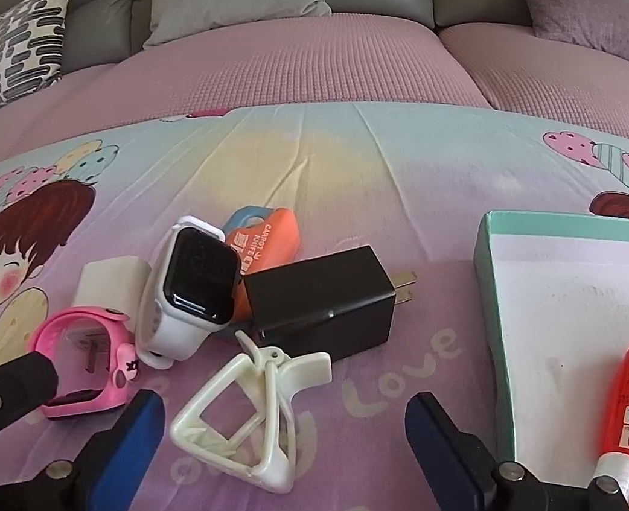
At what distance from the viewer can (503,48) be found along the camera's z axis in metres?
0.49

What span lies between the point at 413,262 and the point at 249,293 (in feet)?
0.29

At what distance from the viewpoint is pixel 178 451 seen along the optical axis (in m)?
0.13

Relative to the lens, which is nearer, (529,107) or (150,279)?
(150,279)

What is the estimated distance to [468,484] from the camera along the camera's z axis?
0.07 m

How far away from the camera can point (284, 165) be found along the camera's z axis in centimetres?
24.7

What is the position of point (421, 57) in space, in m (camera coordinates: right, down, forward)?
(0.148, -0.270, 0.440)

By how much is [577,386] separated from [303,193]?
182 millimetres

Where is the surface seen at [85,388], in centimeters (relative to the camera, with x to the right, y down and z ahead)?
(-10.7, 6.1, 14.2)

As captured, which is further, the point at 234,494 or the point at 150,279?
the point at 150,279

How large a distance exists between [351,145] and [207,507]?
234 mm

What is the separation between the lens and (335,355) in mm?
140

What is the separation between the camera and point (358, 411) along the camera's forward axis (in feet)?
0.44

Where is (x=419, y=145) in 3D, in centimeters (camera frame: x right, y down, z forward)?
(7.6, -8.0, 25.1)

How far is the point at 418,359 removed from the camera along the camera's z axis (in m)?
0.14

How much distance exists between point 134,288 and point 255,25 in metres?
0.65

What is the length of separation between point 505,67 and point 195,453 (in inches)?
22.40

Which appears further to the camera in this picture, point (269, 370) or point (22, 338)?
point (22, 338)

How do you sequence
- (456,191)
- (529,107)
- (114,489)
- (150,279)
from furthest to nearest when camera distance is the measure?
(529,107) → (456,191) → (150,279) → (114,489)

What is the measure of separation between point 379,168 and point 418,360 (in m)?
0.13

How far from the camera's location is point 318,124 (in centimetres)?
28.5

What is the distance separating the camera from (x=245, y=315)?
15.1 centimetres

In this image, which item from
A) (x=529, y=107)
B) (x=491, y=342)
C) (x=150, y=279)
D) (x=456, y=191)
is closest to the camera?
(x=491, y=342)
